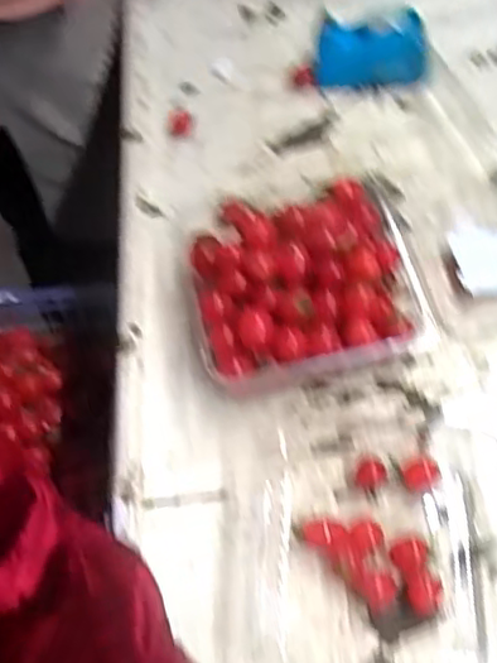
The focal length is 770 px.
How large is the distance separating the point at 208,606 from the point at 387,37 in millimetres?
524

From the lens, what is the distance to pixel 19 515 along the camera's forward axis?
310 mm

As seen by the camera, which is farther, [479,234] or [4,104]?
[4,104]

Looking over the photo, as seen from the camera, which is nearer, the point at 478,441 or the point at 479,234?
the point at 478,441

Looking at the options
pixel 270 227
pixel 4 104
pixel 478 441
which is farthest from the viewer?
pixel 4 104

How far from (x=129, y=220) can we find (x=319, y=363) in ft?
0.757

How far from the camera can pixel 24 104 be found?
2.936 ft

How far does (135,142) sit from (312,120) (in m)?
0.165

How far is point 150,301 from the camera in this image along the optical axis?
63.4 cm

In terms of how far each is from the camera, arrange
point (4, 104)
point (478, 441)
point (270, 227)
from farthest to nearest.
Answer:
point (4, 104) > point (270, 227) > point (478, 441)

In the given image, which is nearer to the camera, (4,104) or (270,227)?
(270,227)

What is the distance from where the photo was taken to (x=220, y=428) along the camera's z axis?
590 mm

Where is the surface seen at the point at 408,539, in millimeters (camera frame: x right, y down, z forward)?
(110, 142, 510)

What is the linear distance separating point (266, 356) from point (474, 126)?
0.307m

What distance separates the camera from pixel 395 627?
49.7 cm

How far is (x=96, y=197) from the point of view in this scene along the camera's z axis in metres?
0.988

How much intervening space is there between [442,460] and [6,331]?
0.506 m

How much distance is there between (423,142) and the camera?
2.264 ft

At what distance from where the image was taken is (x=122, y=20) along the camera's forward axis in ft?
2.755

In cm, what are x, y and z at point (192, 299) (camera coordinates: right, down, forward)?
(-4.3, -2.5, 63.7)

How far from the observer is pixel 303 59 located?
0.754 metres

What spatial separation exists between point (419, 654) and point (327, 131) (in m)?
0.466

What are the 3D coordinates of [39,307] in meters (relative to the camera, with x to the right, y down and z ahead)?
(-0.215, -0.024, 0.842)
